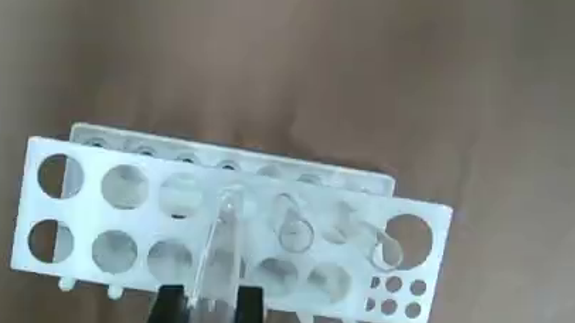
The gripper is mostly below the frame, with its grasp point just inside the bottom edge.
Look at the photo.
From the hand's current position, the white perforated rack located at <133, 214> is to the left.
